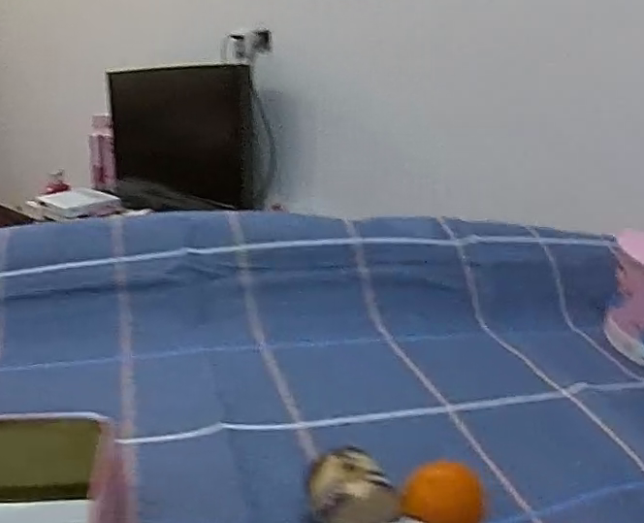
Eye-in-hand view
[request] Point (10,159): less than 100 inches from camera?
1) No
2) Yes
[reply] 1
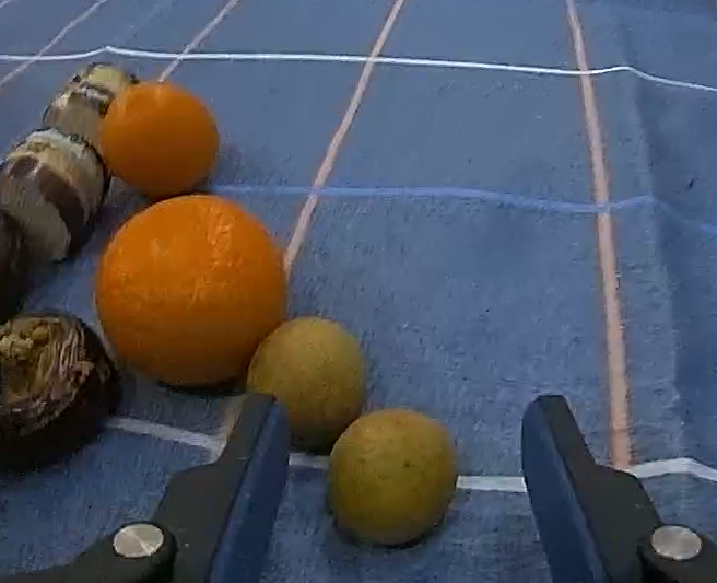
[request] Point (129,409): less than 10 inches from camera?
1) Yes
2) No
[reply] 1
